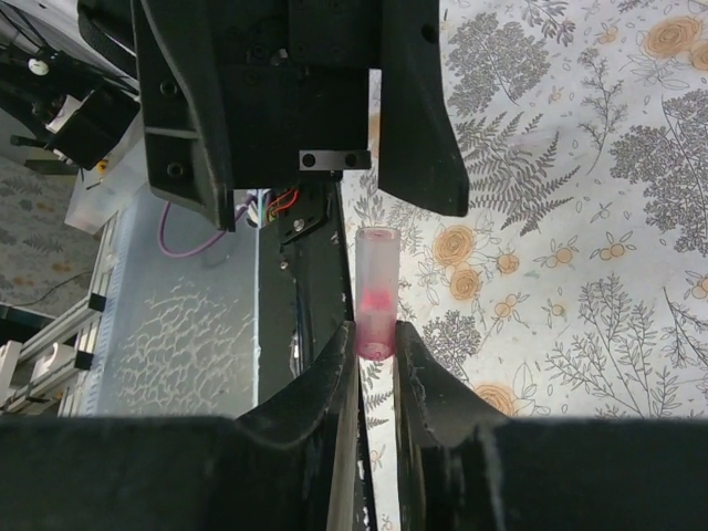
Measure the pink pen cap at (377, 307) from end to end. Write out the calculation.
True size ≈ 3.9 cm
Endpoints: (377, 227), (377, 360)
Size in the image = 360 − 227 = 133 px
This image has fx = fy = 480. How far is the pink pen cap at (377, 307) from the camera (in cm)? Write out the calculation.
Depth = focal length × true size ÷ size in the image = 480 × 3.9 ÷ 133 = 14.1 cm
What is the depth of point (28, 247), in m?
2.084
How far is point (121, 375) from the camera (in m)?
0.681
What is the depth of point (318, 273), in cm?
51.2
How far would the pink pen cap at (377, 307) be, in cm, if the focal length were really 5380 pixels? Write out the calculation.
Depth = focal length × true size ÷ size in the image = 5380 × 3.9 ÷ 133 = 157.8 cm
